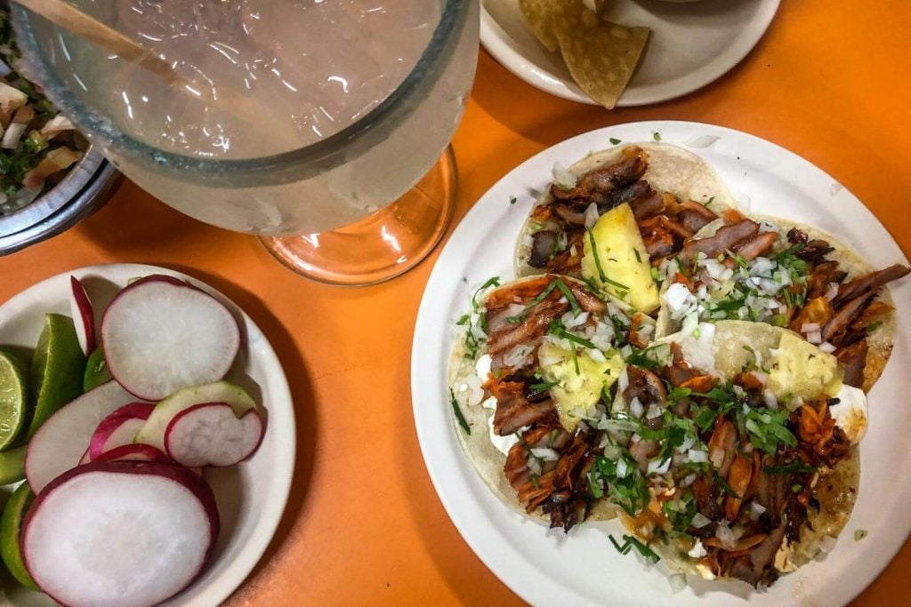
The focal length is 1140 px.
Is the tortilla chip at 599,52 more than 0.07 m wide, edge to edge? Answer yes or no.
No.
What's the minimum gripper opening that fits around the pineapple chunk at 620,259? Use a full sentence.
The pineapple chunk at 620,259 is approximately 0.025 m in width.
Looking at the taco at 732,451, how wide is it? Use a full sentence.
The real width of the taco at 732,451 is roughly 0.101 m.
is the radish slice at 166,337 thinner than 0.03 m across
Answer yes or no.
No.
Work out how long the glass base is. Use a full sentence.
Judging from the image, the glass base is about 0.072 m long.
